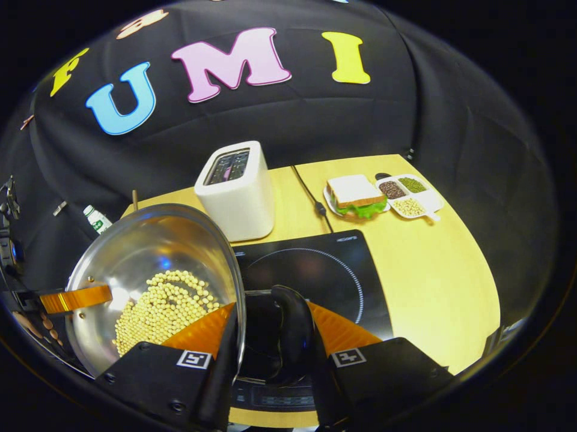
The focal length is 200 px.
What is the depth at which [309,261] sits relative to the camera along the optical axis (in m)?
0.31

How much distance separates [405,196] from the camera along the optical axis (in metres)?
0.43

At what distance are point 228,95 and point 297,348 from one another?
0.76 metres

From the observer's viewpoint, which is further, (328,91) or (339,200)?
(328,91)

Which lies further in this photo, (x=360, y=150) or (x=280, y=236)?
(x=360, y=150)

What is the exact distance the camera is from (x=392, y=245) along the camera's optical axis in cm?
34.6

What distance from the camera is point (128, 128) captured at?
47.6 centimetres

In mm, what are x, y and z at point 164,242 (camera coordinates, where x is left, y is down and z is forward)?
(153, 37, 205)

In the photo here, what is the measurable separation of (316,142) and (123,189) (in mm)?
910

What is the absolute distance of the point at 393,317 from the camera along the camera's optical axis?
0.24 meters

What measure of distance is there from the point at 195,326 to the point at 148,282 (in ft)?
0.57

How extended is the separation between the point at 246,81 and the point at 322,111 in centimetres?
31.4

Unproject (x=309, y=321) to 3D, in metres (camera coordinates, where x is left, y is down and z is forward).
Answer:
(-0.014, 0.070, 0.097)

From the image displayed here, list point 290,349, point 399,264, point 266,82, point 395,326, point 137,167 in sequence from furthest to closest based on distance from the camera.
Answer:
point 137,167
point 266,82
point 399,264
point 395,326
point 290,349

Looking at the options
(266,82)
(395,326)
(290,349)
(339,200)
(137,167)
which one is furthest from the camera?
(137,167)

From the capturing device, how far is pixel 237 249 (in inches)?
14.07

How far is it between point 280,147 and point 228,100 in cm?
30.1

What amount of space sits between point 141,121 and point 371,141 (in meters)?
0.97

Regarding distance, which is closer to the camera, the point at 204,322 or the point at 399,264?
the point at 204,322

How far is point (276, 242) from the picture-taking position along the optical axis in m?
0.35

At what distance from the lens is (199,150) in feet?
2.20

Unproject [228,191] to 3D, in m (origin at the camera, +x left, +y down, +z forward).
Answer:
(0.104, -0.049, 0.327)

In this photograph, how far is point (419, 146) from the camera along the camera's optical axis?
755mm
